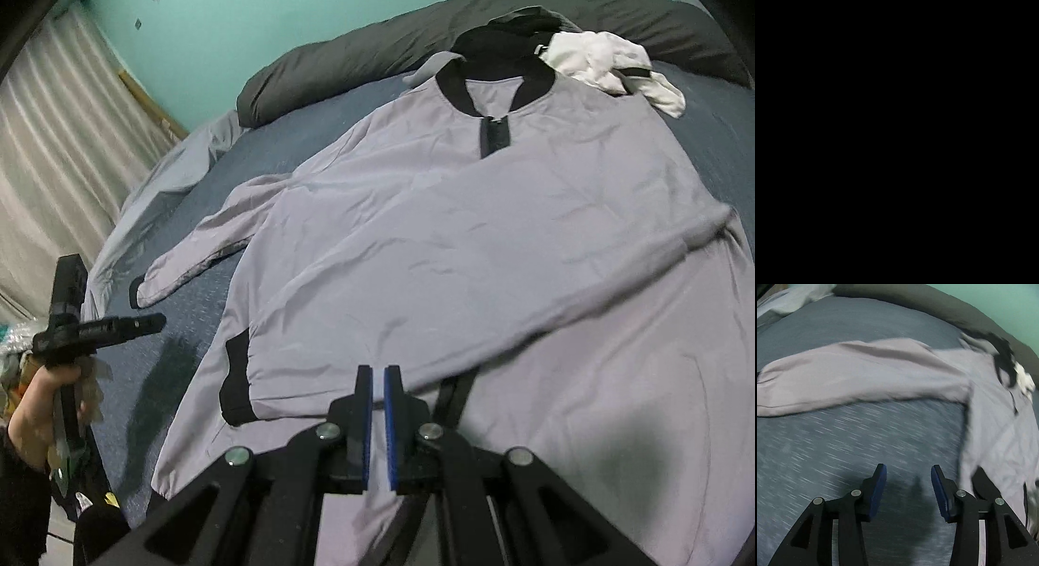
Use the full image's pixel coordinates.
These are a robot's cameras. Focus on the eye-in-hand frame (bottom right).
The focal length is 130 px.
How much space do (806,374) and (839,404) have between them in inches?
3.67

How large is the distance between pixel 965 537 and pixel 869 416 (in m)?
0.177

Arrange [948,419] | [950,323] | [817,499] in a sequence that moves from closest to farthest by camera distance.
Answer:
[817,499], [948,419], [950,323]

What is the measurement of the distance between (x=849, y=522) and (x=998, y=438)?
308mm

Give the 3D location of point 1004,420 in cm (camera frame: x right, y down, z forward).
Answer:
(27.8, -1.5, 27.3)

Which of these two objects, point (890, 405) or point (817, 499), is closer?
point (817, 499)

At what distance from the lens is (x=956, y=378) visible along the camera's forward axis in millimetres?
244

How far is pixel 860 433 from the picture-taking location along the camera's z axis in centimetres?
17.4

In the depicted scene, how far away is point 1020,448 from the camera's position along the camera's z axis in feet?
0.825

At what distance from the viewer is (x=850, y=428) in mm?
174

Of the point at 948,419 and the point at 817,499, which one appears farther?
the point at 948,419

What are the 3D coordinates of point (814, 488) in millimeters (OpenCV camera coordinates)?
(-102, 73, 126)

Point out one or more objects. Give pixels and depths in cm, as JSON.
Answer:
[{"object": "blue bedsheet", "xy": [821, 449], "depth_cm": 15.0}]

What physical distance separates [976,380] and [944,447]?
0.669ft

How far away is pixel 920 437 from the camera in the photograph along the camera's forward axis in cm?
19.3

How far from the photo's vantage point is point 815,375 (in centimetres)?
18.3

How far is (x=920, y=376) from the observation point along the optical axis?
0.231 meters

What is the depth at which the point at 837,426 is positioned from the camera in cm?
16.9
